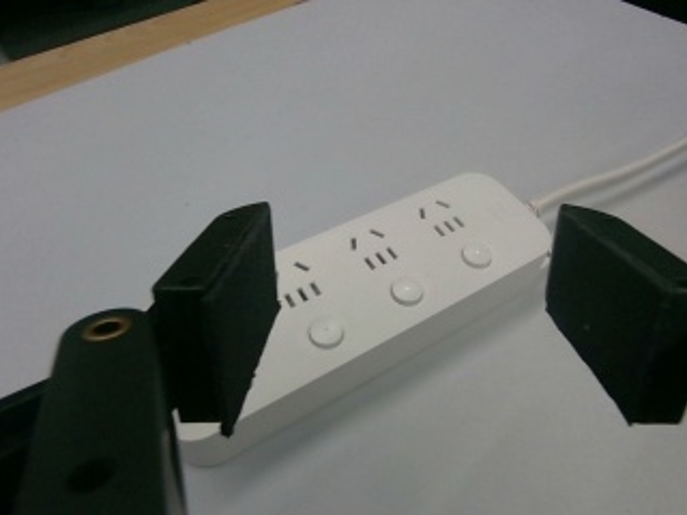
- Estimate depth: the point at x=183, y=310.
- Roughly 0.075 m.
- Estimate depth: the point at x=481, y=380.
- Roughly 0.217 m.
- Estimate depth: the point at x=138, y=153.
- Roughly 0.320 m.
